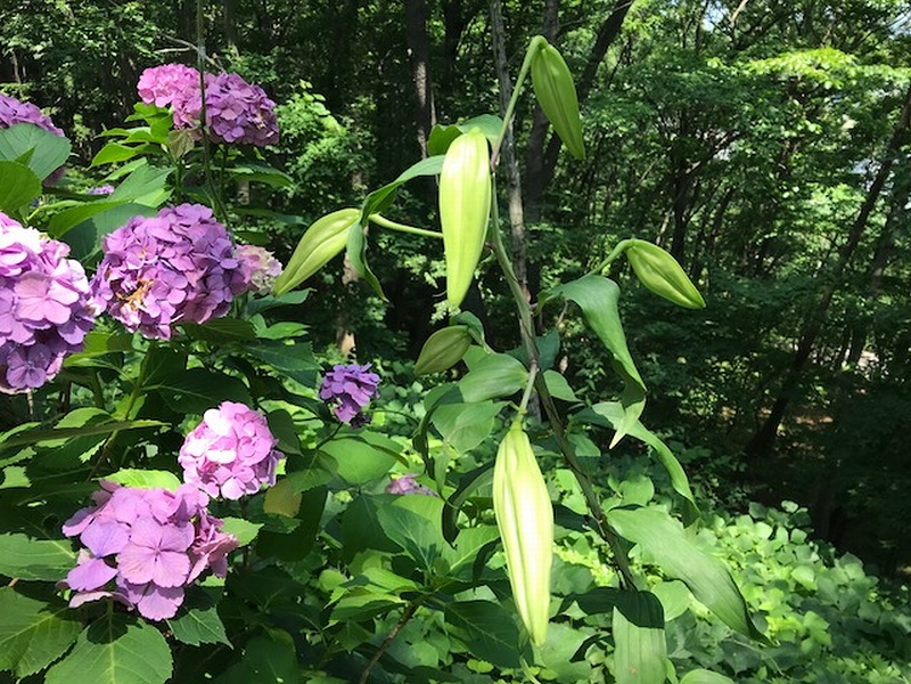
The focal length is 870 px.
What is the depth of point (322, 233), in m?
0.560
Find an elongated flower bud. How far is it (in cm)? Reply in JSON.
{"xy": [525, 528], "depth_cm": 49.0}
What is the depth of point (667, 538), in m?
0.581
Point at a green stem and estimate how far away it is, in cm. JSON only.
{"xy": [550, 402], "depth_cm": 58.3}
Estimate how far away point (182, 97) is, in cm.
99.2
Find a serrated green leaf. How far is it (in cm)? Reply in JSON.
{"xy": [415, 527], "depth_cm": 85.0}
